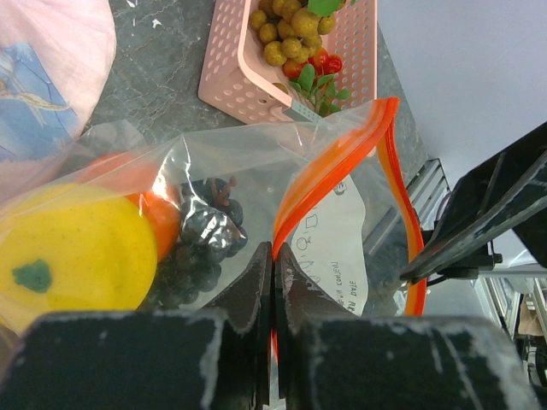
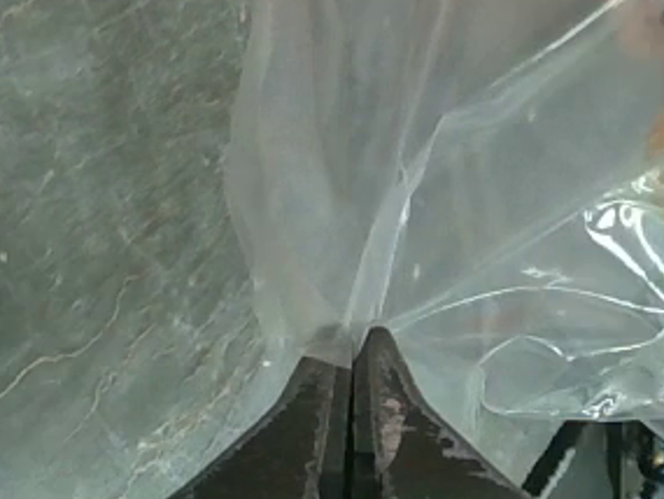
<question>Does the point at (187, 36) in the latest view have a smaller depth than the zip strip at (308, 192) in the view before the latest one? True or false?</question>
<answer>False</answer>
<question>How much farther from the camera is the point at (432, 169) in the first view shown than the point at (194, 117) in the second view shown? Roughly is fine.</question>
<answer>55 centimetres</answer>
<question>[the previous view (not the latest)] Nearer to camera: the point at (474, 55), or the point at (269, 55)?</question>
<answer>The point at (269, 55)</answer>
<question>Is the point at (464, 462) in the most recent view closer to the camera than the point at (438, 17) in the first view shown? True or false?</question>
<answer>True</answer>
